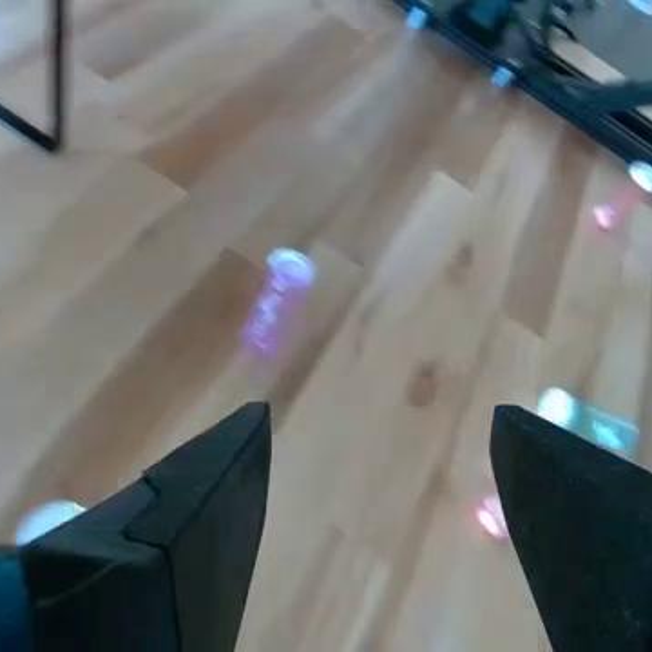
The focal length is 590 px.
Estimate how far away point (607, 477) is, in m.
0.08
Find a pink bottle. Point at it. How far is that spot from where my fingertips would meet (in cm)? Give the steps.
Where the fingertips would meet: at (393, 433), depth ≈ 11.0 cm
Pink bottle: at (288, 281), depth ≈ 36.1 cm
Forward = object depth − fingertip depth = 36.1 − 11.0 = 25.1 cm
Right of the fingertips ≈ -4.1 cm
Down from the fingertips ≈ -4.9 cm
Distance = √(forward² + right² + down²) = √(25.1² + (-4.1)² + (-4.9)²) = 25.9 cm
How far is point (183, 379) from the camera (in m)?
0.31
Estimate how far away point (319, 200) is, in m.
0.42
